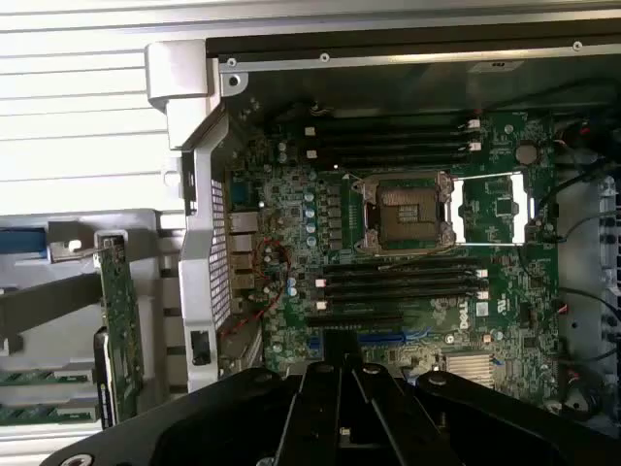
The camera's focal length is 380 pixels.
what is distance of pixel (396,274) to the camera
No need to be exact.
About 36 cm from the camera.
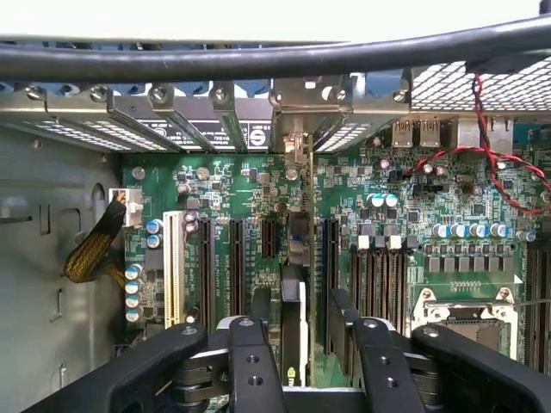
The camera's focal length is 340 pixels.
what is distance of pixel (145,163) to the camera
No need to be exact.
About 22 cm from the camera.
